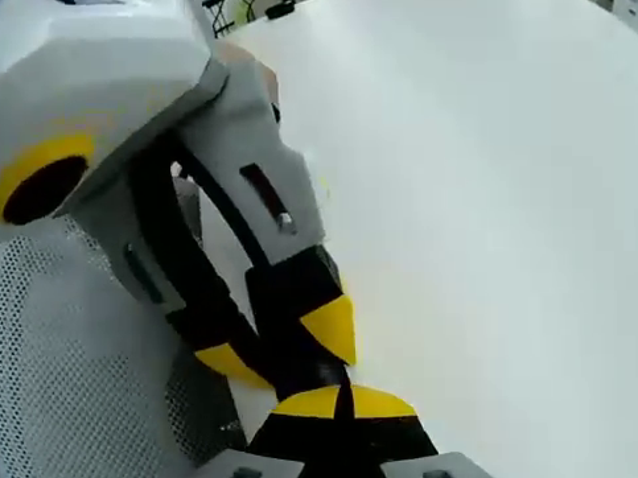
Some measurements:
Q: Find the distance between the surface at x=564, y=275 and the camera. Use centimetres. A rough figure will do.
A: 12
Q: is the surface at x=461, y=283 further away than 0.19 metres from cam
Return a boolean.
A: False
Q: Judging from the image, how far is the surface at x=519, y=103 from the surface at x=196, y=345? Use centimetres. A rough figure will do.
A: 30
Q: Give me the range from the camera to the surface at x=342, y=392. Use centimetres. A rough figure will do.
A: 10
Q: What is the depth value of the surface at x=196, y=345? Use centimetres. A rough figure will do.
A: 12
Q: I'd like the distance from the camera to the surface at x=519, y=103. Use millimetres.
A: 178
